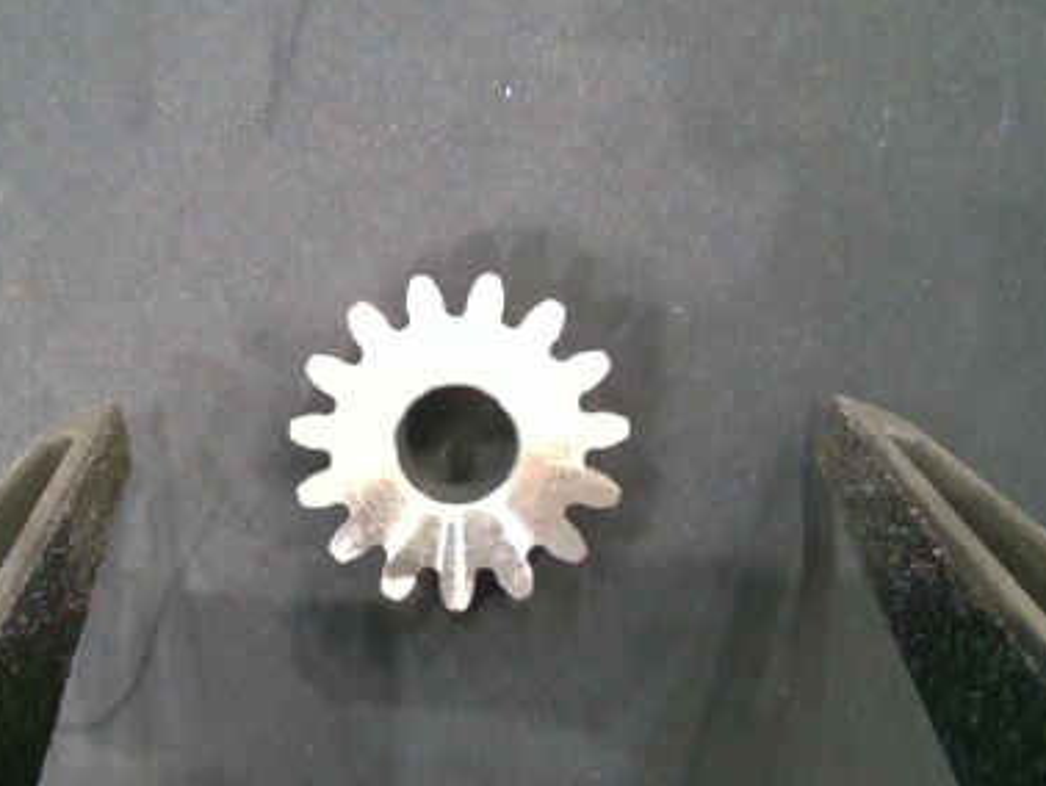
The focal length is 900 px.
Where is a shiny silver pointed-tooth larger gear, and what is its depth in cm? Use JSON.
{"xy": [463, 355], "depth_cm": 10.6}
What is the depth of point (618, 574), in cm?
13.6
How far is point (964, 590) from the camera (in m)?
0.09
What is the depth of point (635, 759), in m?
0.14
